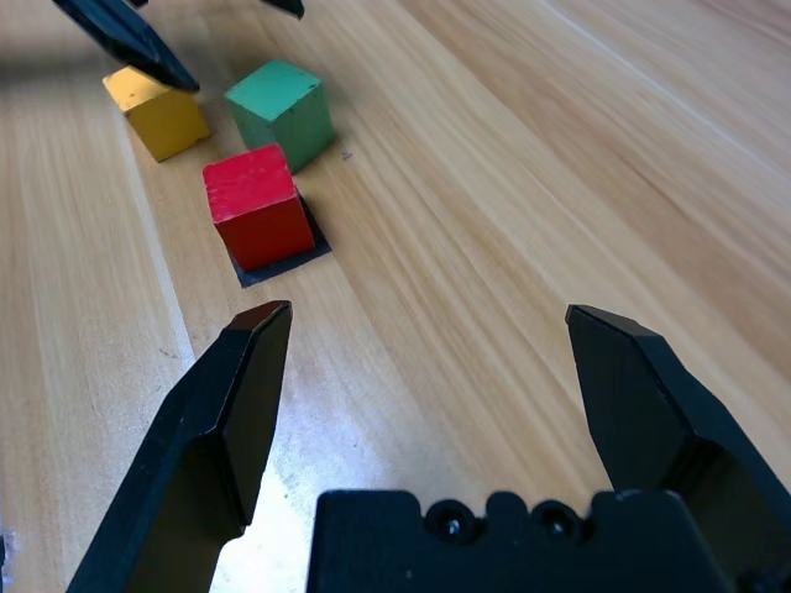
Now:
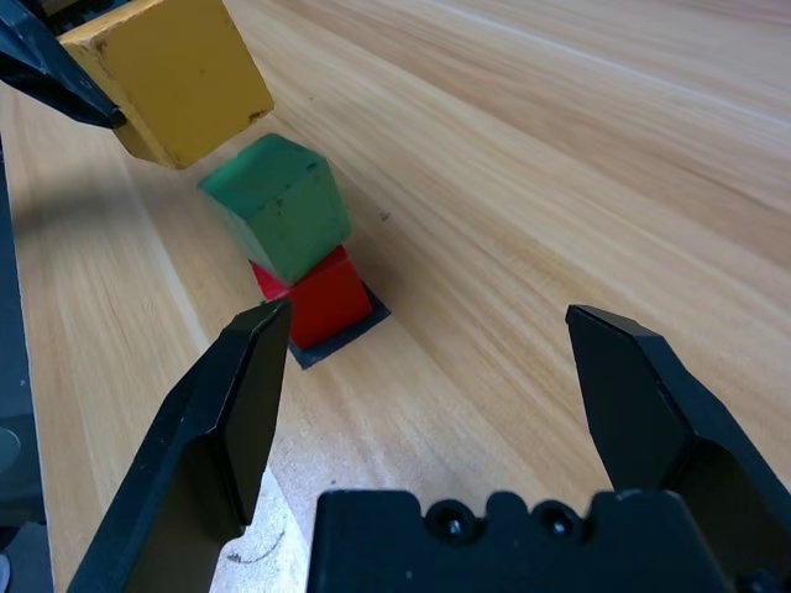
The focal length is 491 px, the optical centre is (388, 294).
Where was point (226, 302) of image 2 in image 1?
[183, 210]
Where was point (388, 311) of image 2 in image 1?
[329, 248]
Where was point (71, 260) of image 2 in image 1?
[35, 137]
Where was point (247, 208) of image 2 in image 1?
moved
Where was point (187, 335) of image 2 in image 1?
[142, 236]
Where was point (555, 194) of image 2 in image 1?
[506, 165]
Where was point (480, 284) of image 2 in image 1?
[416, 238]
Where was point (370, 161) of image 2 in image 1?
[345, 94]
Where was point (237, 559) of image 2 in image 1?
hidden
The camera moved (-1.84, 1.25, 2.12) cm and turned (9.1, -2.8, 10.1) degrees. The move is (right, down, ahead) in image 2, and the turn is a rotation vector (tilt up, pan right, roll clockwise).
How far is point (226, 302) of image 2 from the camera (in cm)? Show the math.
Match in image 1: (183, 210)
Lens distortion: small
Without the rotation = (183, 210) rotated by (-9.1, 2.8, -10.1) degrees = (208, 323)
Disparity in y = 323 - 302 = 21 px
Pixels from centre = 323 - 294 = 29 px
Depth = (focal length * move down - pixels from centre * move ahead) / disparity = (491 * 1.25 - 29 * 2.12) / 21 = (613.75 - 61.48) / 21 = 552.27 / 21 = 26.3 cm
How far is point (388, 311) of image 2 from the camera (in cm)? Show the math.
Match in image 1: (329, 248)
Lens distortion: small
Without the rotation = (329, 248) rotated by (-9.1, 2.8, -10.1) degrees = (353, 335)
Disparity in x = 353 - 388 = -35 px
Pixels from centre = 353 - 388 = -35 px
Depth = (focal length * move right - pixels from centre * move ahead) / disparity = (491 * (-1.84) - (-35) * 2.12) / (-35) = (-903.44 - (-74.2)) / (-35) = -829.24 / (-35) = 23.7 cm
